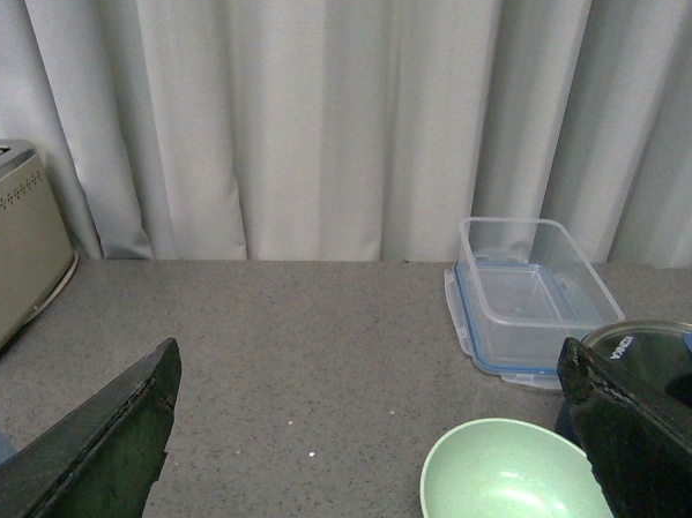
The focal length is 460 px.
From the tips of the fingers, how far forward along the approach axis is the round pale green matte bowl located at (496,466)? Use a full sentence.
Counting only the direction the gripper points, the round pale green matte bowl located at (496,466) is ahead of the jaw tips by 14.6 centimetres.
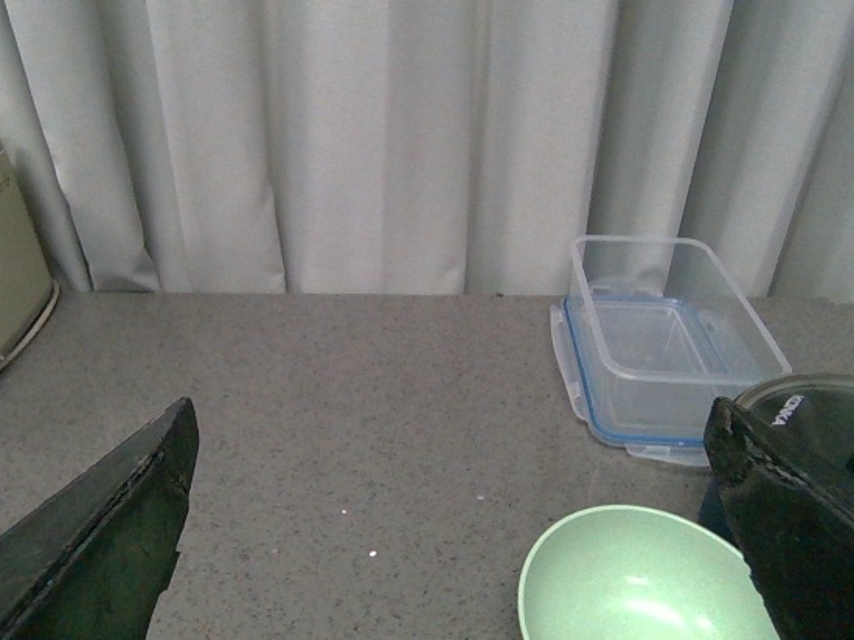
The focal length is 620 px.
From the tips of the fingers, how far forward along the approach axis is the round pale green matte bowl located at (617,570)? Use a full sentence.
Counting only the direction the gripper points, the round pale green matte bowl located at (617,570) is ahead of the jaw tips by 14.7 centimetres.
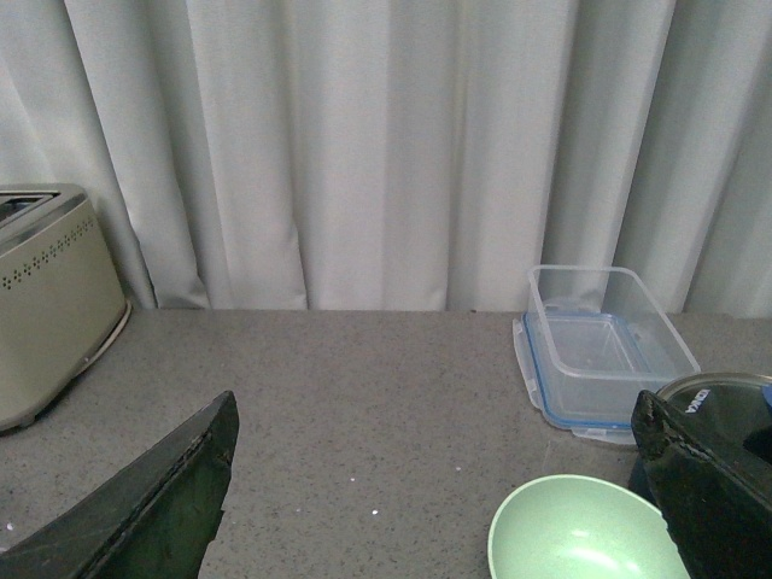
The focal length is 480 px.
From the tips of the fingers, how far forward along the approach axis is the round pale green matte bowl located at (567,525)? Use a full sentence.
Counting only the direction the gripper points, the round pale green matte bowl located at (567,525) is ahead of the jaw tips by 14.6 centimetres.
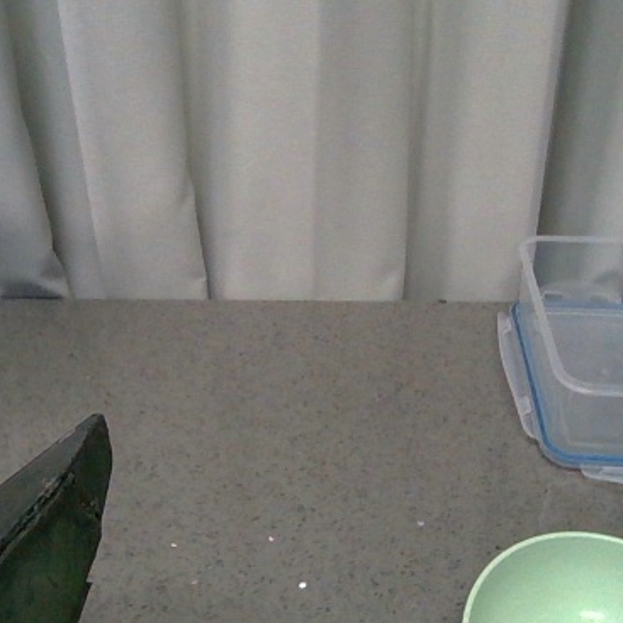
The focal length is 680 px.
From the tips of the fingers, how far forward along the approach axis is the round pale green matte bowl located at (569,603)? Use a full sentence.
Counting only the direction the gripper points, the round pale green matte bowl located at (569,603) is ahead of the jaw tips by 14.6 centimetres.
